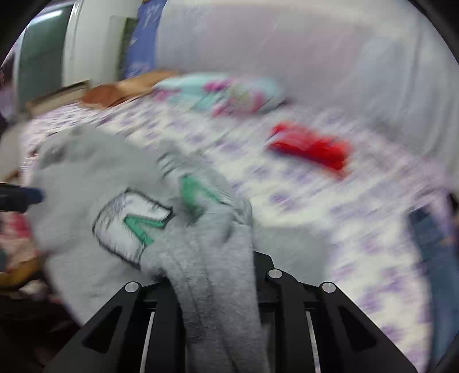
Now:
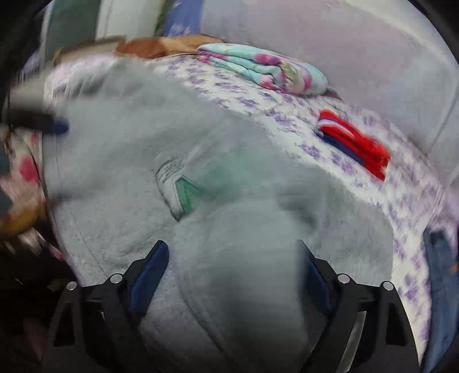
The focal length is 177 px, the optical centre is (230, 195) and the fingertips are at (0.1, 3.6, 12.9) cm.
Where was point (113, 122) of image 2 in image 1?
[79, 184]
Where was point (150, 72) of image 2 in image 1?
[103, 132]
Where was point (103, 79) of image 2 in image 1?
[64, 148]
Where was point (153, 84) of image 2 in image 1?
[105, 145]
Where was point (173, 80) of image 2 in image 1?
[126, 132]
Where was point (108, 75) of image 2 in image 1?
[68, 142]
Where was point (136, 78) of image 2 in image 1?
[91, 142]
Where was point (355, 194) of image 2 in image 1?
[307, 204]
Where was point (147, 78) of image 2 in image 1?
[100, 141]
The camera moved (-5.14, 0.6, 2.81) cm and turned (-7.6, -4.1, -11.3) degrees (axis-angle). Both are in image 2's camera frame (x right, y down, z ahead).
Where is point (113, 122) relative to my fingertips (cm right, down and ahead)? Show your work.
Same point in image 1: (79, 184)
Lens distortion: too large to triangulate
Estimated depth ≈ 14.4 cm
Right of the camera ≈ -12.2 cm
Down from the camera ≈ -7.7 cm
From the fingertips = (right, down, depth) − fingertips = (-12.2, -7.7, 14.4) − (0.1, 3.6, 12.9) = (-12.3, -11.3, 1.5) cm
If I closed now, would that point be between the fingertips? no
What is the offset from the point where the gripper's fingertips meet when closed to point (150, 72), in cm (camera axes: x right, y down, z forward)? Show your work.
Same point in image 1: (103, 132)
Lens distortion: too large to triangulate
Estimated depth ≈ 18.4 cm
Right of the camera ≈ -11.1 cm
Down from the camera ≈ -17.2 cm
From the fingertips = (right, down, depth) − fingertips = (-11.1, -17.2, 18.4) − (0.1, 3.6, 12.9) = (-11.2, -20.8, 5.5) cm
If I closed now, would that point be between the fingertips? no
